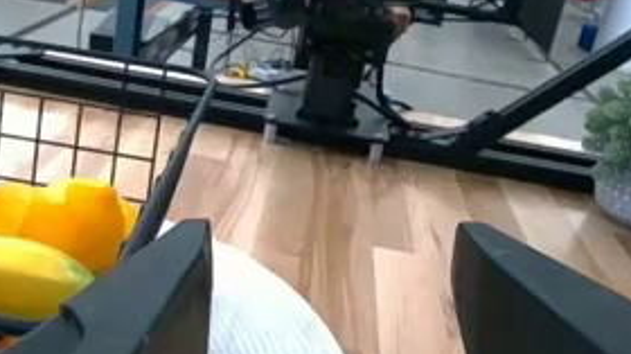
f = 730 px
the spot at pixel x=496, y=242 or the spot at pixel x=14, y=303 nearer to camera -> the spot at pixel x=496, y=242
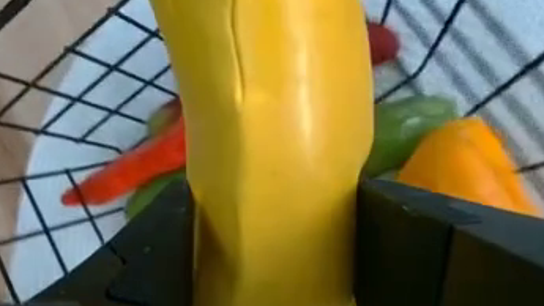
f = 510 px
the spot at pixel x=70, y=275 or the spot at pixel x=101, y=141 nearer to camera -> the spot at pixel x=70, y=275
